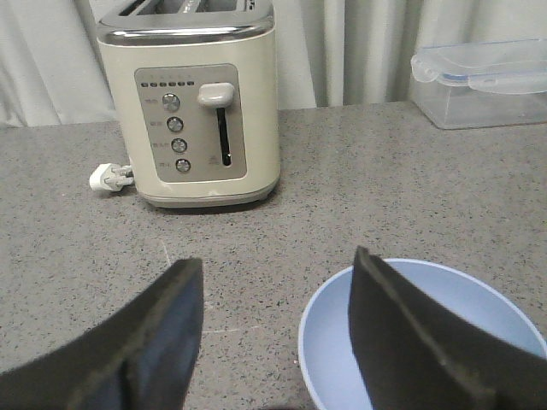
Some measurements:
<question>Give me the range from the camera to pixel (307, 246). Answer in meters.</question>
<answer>0.380 meters.</answer>
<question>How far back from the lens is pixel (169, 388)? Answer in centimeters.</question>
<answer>8.8 centimeters.</answer>
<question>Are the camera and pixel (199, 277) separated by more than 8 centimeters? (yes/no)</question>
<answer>Yes.</answer>
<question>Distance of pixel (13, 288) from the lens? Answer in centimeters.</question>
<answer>35.4 centimeters.</answer>
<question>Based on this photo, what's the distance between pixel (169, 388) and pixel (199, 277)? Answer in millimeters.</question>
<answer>29 millimeters.</answer>
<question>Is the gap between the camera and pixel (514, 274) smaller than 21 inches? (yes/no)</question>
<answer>Yes.</answer>
